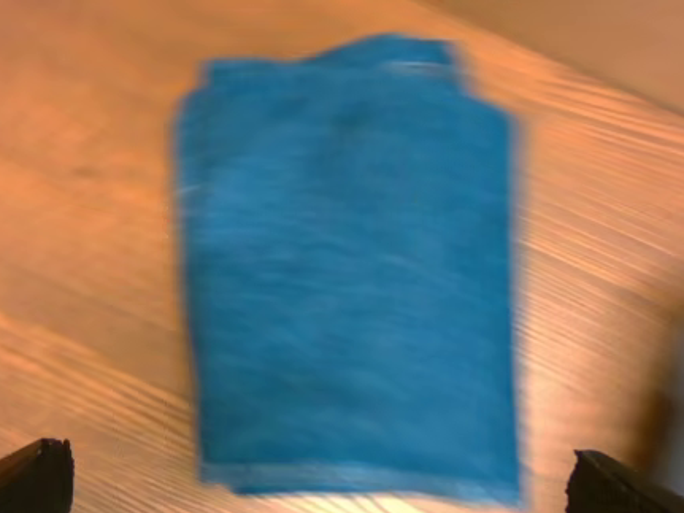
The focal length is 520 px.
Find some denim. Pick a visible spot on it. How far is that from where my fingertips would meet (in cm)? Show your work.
Where the fingertips would meet: at (313, 470), depth ≈ 9.5 cm
Denim: at (345, 191), depth ≈ 37.3 cm
Forward = object depth − fingertip depth = 37.3 − 9.5 = 27.8 cm
Right of the fingertips ≈ 2.0 cm
Down from the fingertips ≈ -10.3 cm
Distance = √(forward² + right² + down²) = √(27.8² + 2.0² + (-10.3)²) = 29.7 cm
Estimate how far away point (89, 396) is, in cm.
37.5
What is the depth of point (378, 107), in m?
0.395
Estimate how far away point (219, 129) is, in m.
0.391
